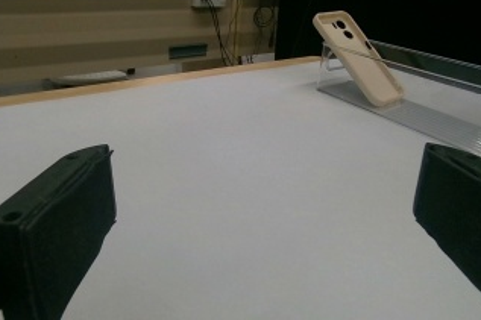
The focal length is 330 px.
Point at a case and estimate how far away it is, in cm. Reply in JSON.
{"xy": [358, 59], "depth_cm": 48.1}
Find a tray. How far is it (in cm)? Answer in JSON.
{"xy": [436, 122], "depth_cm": 42.9}
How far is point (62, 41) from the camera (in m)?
1.34
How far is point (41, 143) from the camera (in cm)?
32.8
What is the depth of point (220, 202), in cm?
26.2
